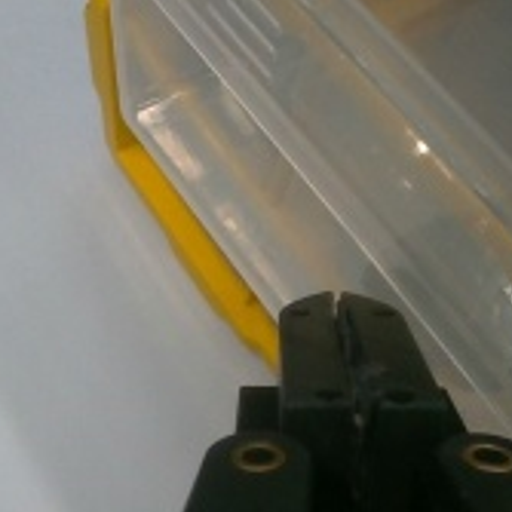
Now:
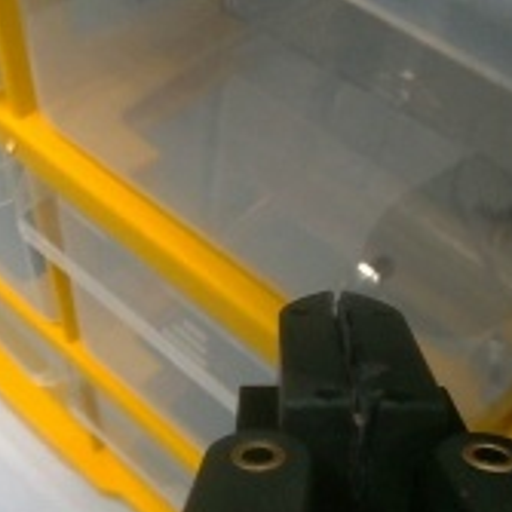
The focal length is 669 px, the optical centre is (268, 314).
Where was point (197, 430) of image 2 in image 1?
hidden
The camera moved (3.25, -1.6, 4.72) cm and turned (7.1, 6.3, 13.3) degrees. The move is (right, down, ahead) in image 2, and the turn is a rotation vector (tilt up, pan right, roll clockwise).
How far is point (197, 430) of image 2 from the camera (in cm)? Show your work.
Same point in image 1: hidden, so can't triangulate
Depth: about 20.0 cm
